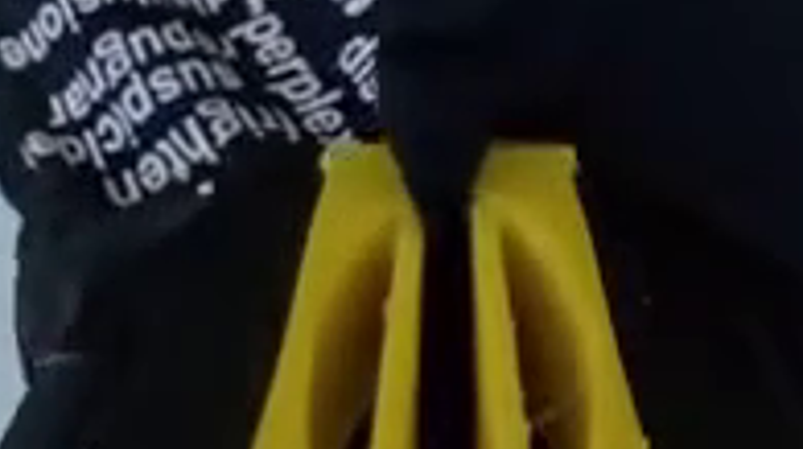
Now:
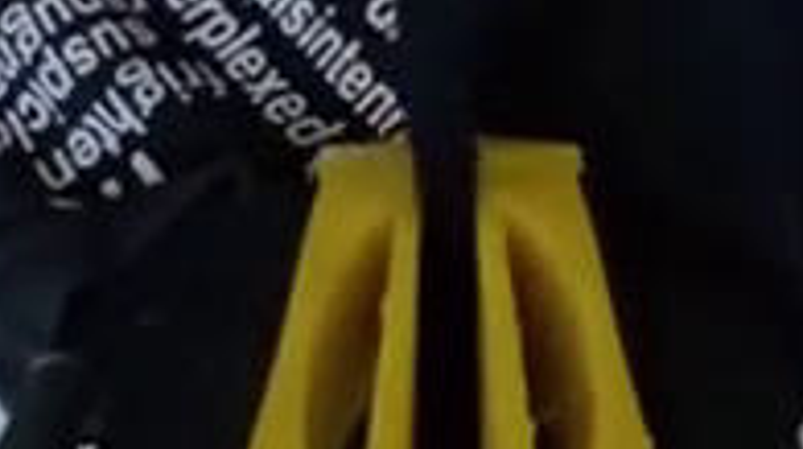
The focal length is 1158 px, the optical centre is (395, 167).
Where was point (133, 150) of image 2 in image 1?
[201, 177]
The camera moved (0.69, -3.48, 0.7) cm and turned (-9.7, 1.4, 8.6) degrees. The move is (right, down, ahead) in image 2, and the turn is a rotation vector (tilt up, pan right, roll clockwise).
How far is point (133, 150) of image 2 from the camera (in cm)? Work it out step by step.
Match in image 1: (201, 177)
Lens distortion: small
Corrected for the turn = (201, 177) rotated by (9.7, -1.4, -8.6) degrees = (158, 11)
Disparity in y = 11 - 150 = -139 px
Pixels from centre = 11 - 167 = -156 px
Depth = (focal length * move down - pixels from centre * move ahead) / disparity = (1158 * (-3.48) - (-156) * 0.7) / (-139) = (-4029.84 - (-109.2)) / (-139) = -3920.64 / (-139) = 28.2 cm
